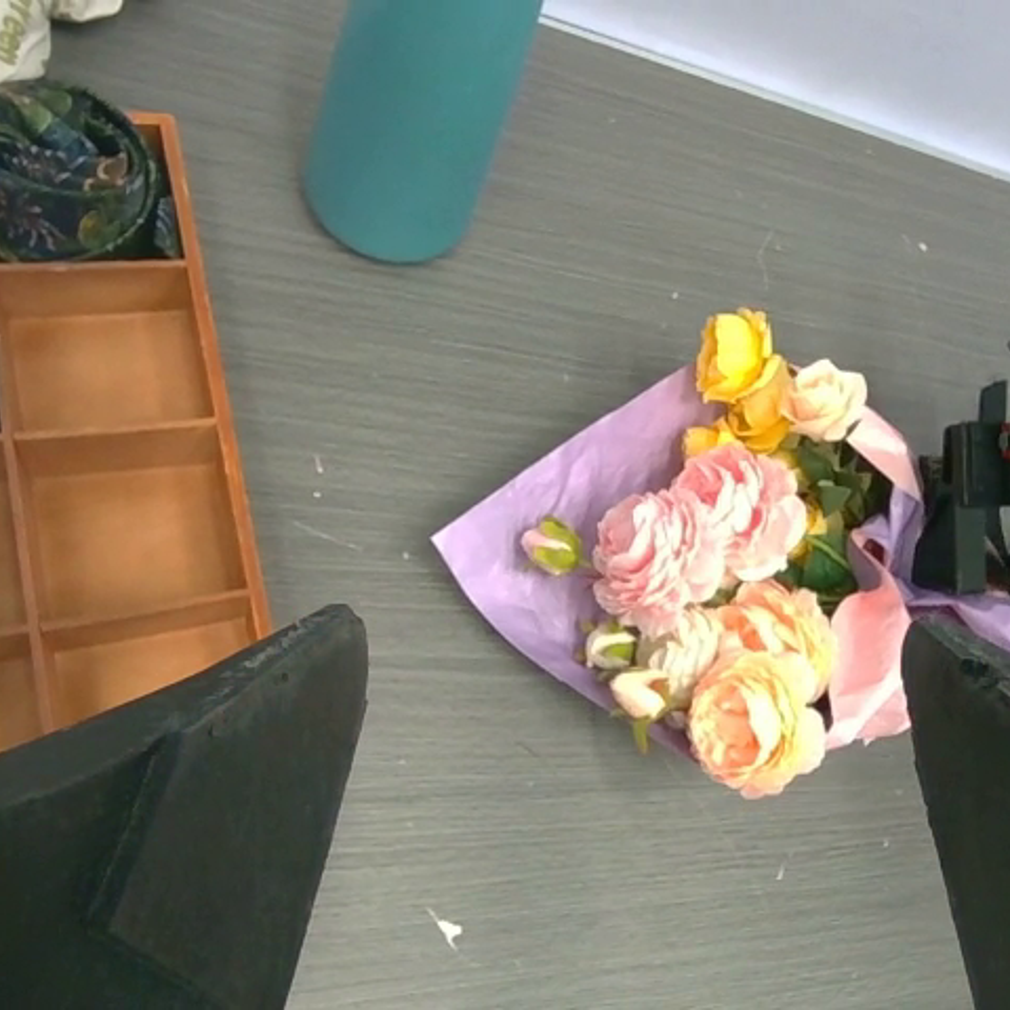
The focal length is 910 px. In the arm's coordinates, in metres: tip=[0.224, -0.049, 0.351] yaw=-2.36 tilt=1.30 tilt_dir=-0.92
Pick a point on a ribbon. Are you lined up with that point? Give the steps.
Ribbon: pixel (66, 169)
Spot straight below the gripper: (341, 797)
Offset right in the picture ≈ -0.161 m
Offset up in the picture ≈ 0.253 m
Picture right, in the arm's axes = (cos(yaw), sin(yaw)) = (cos(-2.36), sin(-2.36)) = (-0.710, -0.704)
Picture up, in the arm's axes = (-sin(yaw), cos(yaw)) = (0.704, -0.710)
Move = offset right * picture right + offset up * picture up = -0.161 * (-0.710, -0.704) + 0.253 * (0.704, -0.710) = (0.292, -0.066) m
Goal = tip + move = (0.224, -0.049) + (0.292, -0.066) = (0.516, -0.115) m
Distance to move = sqrt(0.292^2 + (-0.066)^2) = 0.299 m
Lined up (within 0.02 m)? 0.299 >= 0.02, so no
